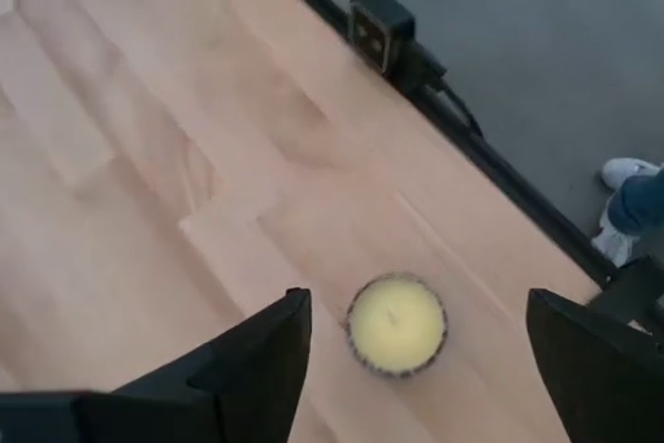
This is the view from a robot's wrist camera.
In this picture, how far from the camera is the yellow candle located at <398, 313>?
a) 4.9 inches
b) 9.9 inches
b)
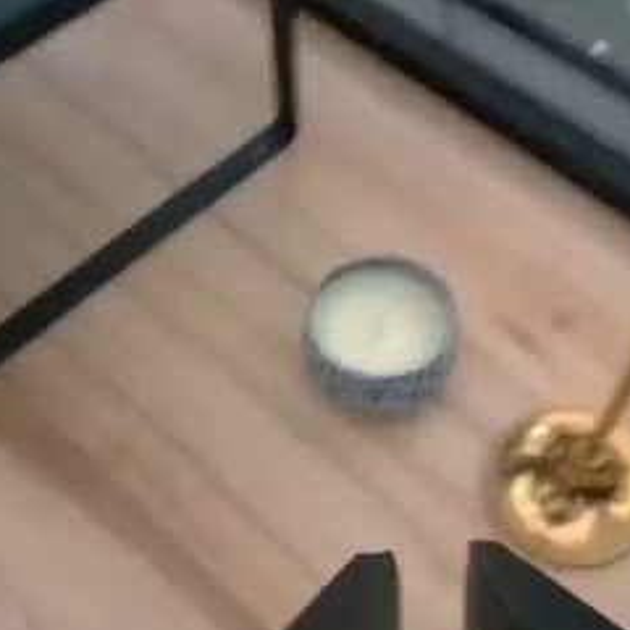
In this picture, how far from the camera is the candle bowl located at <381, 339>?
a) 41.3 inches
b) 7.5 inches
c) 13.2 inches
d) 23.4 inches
c)
